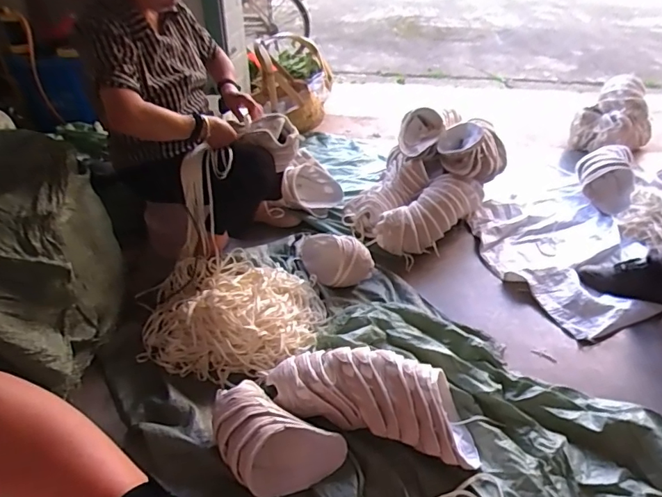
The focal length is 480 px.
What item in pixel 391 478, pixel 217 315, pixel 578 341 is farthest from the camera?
pixel 578 341

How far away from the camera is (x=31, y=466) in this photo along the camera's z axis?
34.0cm

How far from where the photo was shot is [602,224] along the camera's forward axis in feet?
5.79

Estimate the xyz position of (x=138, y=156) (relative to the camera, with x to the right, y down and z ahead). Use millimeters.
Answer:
(-506, -243, 1274)

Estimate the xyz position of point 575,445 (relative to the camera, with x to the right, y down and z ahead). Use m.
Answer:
(0.542, 0.437, 1.041)

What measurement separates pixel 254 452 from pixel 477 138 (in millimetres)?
1239

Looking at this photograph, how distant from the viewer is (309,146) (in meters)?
2.19

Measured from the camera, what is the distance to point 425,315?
4.263ft

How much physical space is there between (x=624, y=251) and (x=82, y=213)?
64.39 inches

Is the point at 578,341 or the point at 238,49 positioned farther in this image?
the point at 238,49

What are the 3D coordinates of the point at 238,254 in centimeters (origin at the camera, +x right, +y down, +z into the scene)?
(-27.0, 1.9, 140.9)

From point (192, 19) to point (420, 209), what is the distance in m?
0.85

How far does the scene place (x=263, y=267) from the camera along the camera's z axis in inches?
55.83

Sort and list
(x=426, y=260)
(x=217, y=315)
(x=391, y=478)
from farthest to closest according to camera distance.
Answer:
(x=426, y=260) > (x=217, y=315) > (x=391, y=478)

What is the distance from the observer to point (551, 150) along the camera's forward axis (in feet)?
7.58

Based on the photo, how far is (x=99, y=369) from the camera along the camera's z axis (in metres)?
1.14

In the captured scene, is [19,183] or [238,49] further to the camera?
[238,49]

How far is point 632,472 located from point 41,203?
133.8 centimetres

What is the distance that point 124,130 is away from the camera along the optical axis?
1123 mm

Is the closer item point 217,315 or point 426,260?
point 217,315

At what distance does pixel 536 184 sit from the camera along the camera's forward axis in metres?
1.97

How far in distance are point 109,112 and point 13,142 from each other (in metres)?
0.21

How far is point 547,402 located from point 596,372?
0.26 m
